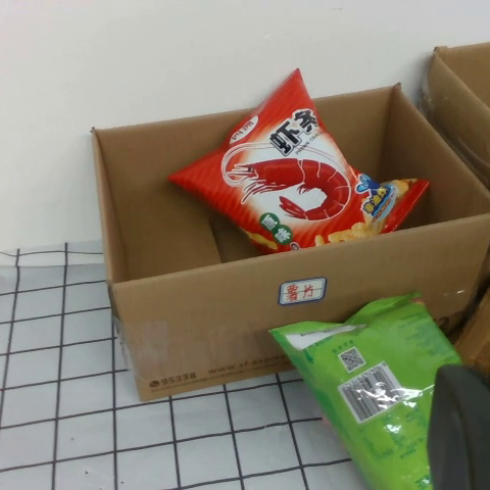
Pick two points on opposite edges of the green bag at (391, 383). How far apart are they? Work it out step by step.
Actual size ≈ 10.3 cm
Opposite edges: (331, 422), (451, 346)
Size in pixels = √((451 − 331)² + (422 − 346)²) = 142 px
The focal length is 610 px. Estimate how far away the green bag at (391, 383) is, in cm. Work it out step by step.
Depth = focal length × actual size ÷ size in pixels = 610 × 10.3 ÷ 142 = 44.2 cm
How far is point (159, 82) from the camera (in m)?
0.583
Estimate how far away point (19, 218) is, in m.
0.648
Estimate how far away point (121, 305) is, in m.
0.445
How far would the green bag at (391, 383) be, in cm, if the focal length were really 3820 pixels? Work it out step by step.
Depth = focal length × actual size ÷ size in pixels = 3820 × 10.3 ÷ 142 = 277.1 cm
